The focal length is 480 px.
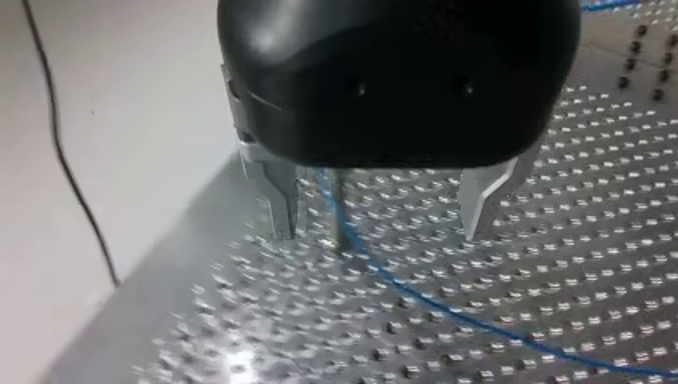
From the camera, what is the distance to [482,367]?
0.30m

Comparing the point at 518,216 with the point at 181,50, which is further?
the point at 181,50

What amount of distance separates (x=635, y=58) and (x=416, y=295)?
33.7 centimetres

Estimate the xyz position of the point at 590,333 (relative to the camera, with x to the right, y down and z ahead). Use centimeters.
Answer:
(15.7, 8.1, 31.2)

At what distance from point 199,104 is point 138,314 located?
0.21 m

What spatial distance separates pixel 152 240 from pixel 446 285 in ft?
0.70

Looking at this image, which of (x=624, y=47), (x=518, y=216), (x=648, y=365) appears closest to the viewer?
(x=648, y=365)

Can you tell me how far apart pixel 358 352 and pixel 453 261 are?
92mm

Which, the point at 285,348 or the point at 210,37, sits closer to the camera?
the point at 285,348

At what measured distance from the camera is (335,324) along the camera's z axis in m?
0.32

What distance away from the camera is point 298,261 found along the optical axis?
0.34 m

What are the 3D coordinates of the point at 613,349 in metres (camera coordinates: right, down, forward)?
(0.169, 0.089, 0.306)

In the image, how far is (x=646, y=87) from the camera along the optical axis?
442mm

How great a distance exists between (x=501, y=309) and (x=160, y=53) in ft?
1.32

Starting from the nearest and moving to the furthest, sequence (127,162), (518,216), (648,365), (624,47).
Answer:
(648,365), (518,216), (127,162), (624,47)

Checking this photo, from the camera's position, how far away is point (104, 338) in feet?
1.01

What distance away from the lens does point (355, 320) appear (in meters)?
0.32

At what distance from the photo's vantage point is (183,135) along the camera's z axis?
0.43 m

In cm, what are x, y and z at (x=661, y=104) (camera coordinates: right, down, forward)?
(28.0, -9.0, 43.0)

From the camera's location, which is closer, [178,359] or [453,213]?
[178,359]

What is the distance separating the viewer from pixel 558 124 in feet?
1.36

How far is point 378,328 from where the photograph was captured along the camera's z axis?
1.026ft

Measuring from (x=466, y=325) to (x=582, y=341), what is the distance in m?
0.07
